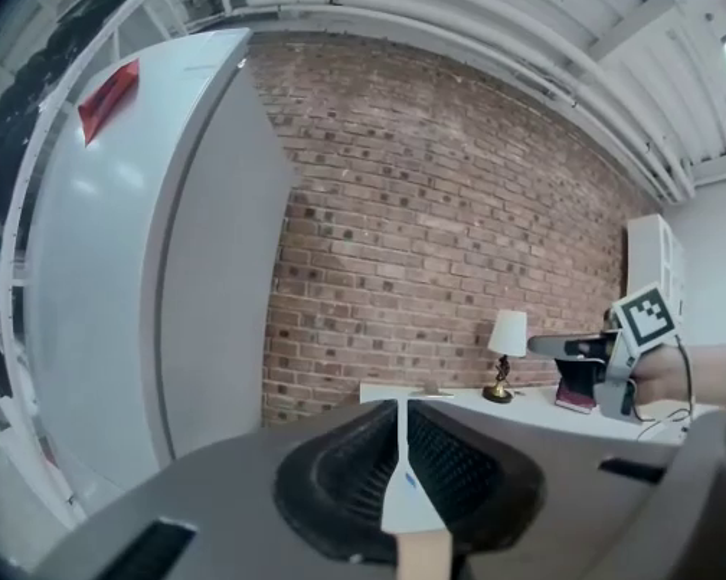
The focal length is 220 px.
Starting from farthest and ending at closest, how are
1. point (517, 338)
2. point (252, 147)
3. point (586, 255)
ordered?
point (586, 255)
point (517, 338)
point (252, 147)

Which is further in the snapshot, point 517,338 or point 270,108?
point 270,108

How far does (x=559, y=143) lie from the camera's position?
0.851 metres

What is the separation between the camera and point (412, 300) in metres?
0.844

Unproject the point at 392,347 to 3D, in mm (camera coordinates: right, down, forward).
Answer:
(115, 232, 845)

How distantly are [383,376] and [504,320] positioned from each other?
539mm

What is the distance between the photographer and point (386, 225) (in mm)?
833

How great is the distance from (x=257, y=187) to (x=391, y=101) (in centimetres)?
79.5

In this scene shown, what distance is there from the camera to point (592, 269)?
0.879 metres

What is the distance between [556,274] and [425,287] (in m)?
0.761

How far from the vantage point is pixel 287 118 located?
80.5 centimetres

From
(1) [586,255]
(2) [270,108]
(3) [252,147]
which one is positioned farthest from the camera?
(1) [586,255]

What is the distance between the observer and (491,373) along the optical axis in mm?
863

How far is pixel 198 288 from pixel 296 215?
21.40 inches

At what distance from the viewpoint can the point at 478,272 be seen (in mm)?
852

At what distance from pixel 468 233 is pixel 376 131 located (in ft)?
1.991

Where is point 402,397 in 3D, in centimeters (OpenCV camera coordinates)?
(14.0, 40.6, 75.0)

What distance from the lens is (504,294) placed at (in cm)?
85.8

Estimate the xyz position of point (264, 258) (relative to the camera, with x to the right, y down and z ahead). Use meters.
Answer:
(-0.311, -0.098, 0.662)

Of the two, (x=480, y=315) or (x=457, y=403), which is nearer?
(x=457, y=403)

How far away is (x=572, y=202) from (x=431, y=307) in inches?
43.44

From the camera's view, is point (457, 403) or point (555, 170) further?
point (555, 170)

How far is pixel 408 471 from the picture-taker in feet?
1.298
